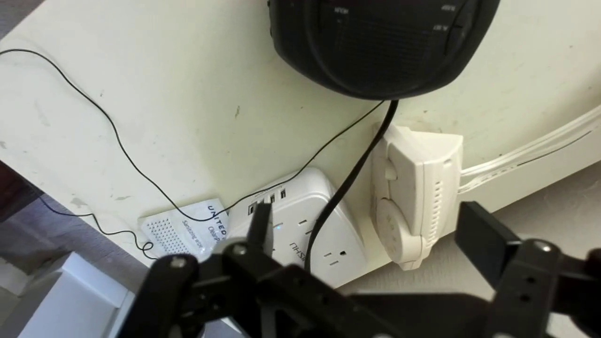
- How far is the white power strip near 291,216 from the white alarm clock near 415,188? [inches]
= 3.9
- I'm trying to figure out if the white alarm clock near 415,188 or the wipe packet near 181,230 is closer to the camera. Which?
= white alarm clock
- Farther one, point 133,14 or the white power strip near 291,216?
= white power strip near 291,216
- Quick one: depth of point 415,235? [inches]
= 10.2
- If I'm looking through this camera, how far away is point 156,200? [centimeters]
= 30.4
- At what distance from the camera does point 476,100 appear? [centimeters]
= 27.8
